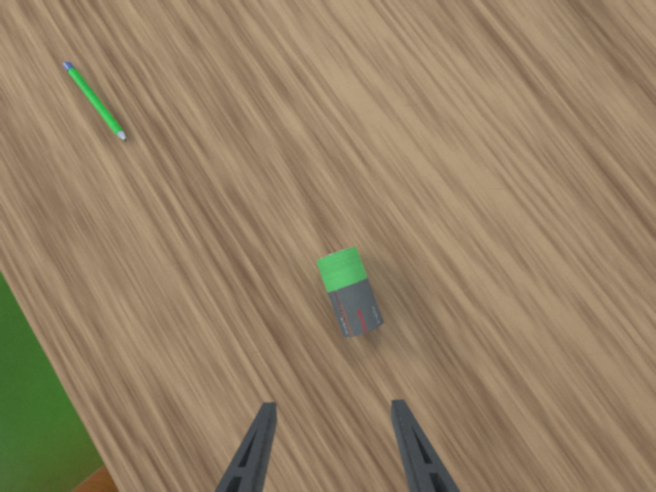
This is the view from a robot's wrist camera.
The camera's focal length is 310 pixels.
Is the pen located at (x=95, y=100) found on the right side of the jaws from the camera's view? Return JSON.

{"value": false}

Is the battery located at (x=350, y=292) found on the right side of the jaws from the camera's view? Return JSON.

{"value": true}

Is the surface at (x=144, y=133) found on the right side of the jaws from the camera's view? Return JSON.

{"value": false}

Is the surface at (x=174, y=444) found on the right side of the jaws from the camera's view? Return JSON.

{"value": false}

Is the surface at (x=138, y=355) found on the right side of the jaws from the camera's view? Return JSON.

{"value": false}

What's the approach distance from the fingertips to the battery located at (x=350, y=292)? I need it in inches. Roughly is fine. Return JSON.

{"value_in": 5}

